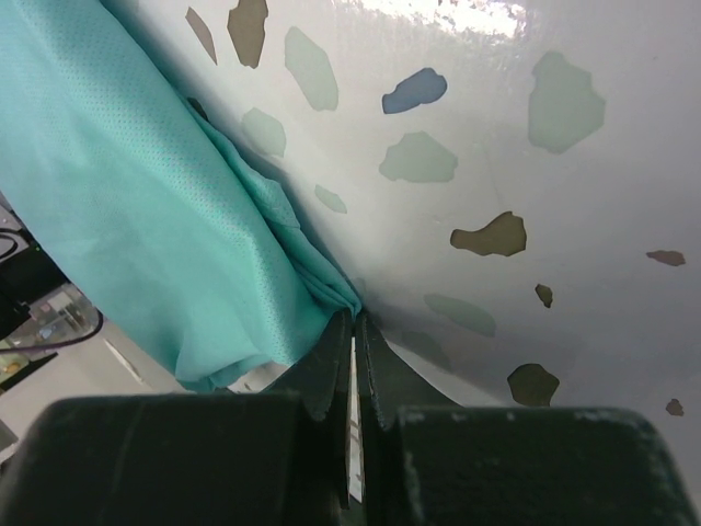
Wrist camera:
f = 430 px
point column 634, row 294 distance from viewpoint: 7.8 cm
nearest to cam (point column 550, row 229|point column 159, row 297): point column 550, row 229
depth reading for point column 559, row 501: 2.9 cm
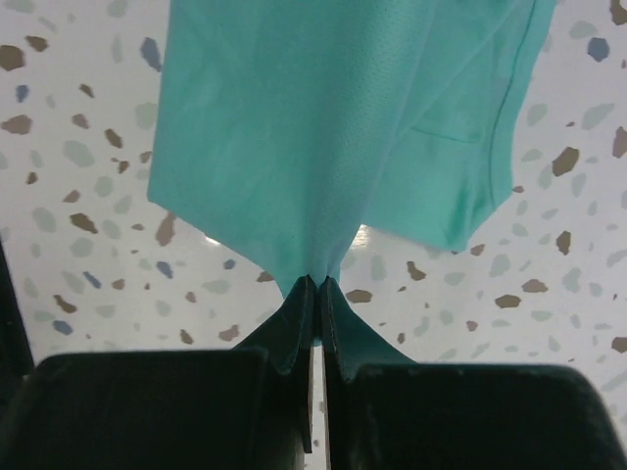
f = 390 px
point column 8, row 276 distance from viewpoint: 29.0 cm
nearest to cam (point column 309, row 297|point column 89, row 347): point column 309, row 297
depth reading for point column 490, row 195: 26.9 cm
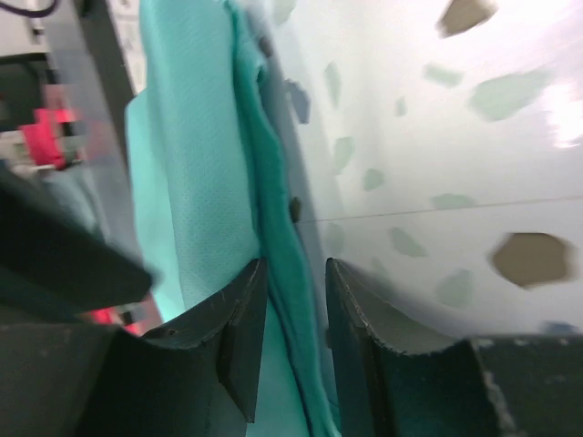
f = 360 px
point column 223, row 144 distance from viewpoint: 13.7 cm
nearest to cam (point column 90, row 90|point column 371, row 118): point column 371, row 118
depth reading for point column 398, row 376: 5.1 cm
